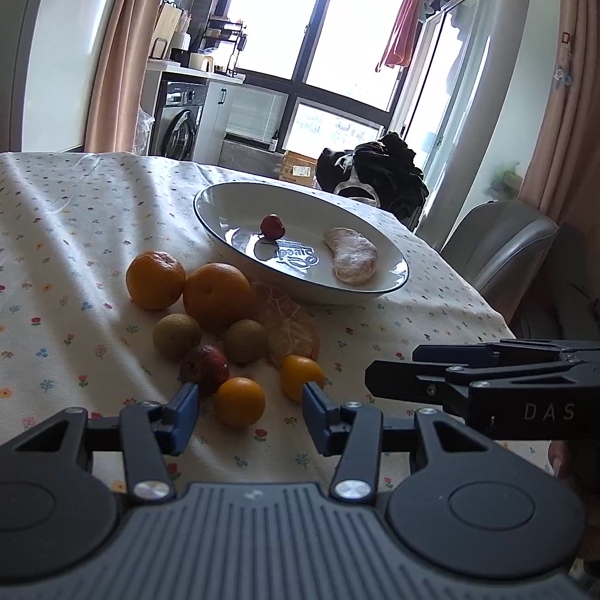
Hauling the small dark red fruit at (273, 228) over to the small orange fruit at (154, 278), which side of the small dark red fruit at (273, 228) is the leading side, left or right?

left

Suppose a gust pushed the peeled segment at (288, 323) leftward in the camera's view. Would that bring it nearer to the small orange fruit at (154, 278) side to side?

yes

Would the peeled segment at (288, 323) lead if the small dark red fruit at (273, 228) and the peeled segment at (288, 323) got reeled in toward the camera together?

yes

